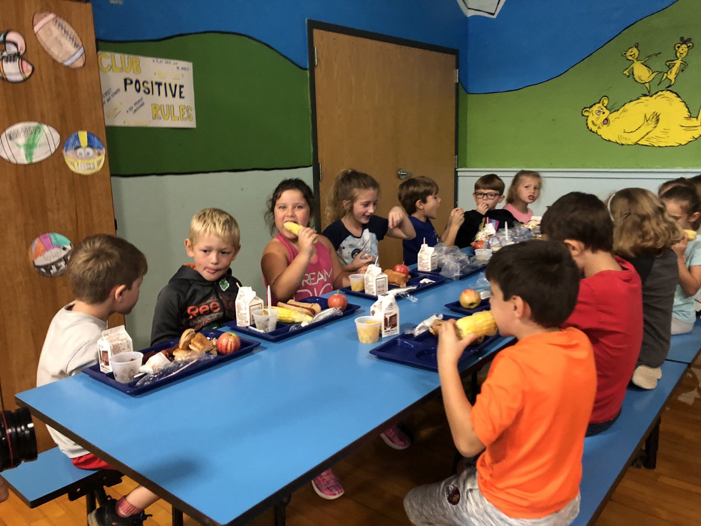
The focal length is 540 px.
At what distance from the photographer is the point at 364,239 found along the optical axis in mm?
3174

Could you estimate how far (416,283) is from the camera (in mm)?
2564

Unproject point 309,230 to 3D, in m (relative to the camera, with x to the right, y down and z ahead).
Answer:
(-0.18, -0.14, 2.39)

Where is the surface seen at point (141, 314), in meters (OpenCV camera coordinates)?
(-1.33, 0.33, 3.41)

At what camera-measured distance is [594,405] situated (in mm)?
1736

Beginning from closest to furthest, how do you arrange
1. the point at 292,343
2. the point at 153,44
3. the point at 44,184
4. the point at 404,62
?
the point at 292,343, the point at 44,184, the point at 153,44, the point at 404,62

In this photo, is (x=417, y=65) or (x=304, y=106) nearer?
(x=304, y=106)

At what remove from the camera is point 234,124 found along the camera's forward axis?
378 cm

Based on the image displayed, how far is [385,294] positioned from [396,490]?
0.88 m

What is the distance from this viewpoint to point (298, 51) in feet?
13.5

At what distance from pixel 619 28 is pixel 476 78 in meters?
1.44

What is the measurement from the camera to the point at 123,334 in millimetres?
1568

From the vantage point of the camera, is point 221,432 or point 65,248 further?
point 65,248

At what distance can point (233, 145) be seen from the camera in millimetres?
3777

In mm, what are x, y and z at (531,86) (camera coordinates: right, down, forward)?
(1815, -1768, 5383)

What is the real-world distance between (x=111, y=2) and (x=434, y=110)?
328 centimetres

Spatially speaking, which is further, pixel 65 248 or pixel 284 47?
pixel 284 47

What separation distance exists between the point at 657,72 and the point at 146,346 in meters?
4.72

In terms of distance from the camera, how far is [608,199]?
245 centimetres

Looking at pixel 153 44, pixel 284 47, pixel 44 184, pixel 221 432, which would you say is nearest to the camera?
pixel 221 432

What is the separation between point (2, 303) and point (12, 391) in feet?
1.43

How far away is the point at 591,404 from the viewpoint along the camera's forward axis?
130 centimetres

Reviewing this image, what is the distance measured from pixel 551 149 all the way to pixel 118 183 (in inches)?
160
